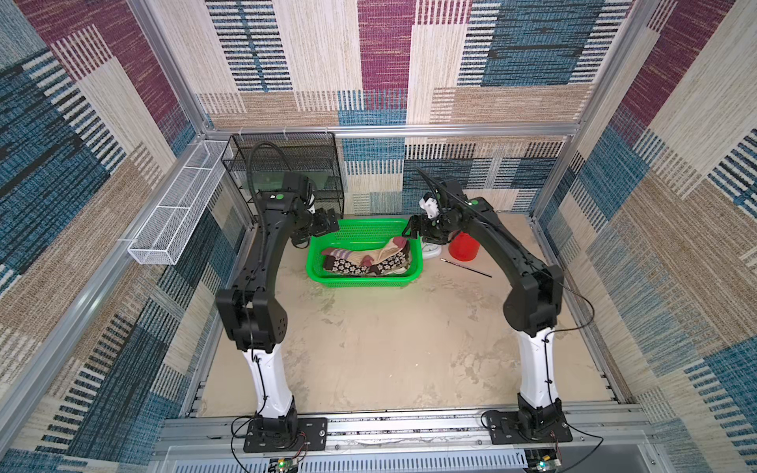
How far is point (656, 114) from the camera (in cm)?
71.4
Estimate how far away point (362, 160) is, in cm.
107.0
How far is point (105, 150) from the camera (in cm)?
61.9
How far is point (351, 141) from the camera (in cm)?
101.0
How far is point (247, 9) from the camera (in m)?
0.71
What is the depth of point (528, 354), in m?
0.62
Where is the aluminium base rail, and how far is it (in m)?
(603, 440), 0.671 m
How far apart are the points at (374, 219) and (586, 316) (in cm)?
82.6
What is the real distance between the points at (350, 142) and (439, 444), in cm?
91.8
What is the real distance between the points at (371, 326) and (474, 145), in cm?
70.4
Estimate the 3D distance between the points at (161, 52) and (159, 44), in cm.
1.7
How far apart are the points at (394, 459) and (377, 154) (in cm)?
90.1
